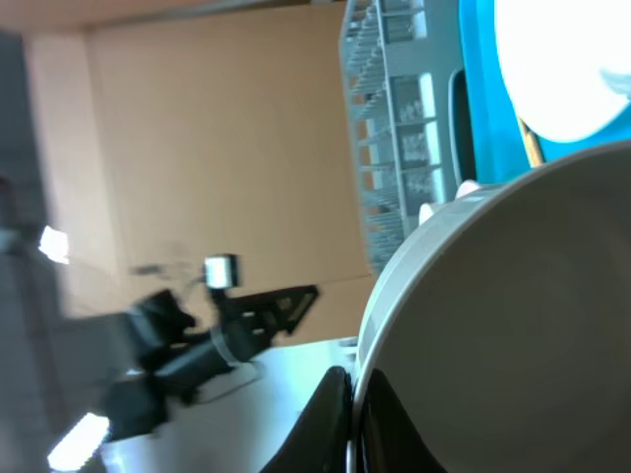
Query: Can you tell how far the spot at pixel column 349, row 185 is from the camera? Tell me briefly.
Result: That's 105.8 centimeters.
Query: If you stretched a string from the spot at pixel column 218, row 204 straight to the spot at pixel column 588, row 96, how long would it be? Tell me briefly.
Result: Looks like 89.1 centimeters.
Query: Estimate how far from the lens the spot at pixel column 588, row 96 is. Tell me briefly.
Result: I'd estimate 26.4 centimeters.
Query: Find the depth of the spot at pixel column 96, row 193. Tell me briefly.
Result: The depth is 104.5 centimeters.
Query: From this vantage point, how far off is the spot at pixel column 74, row 171? Tell me briefly.
Result: Approximately 103.9 centimeters.
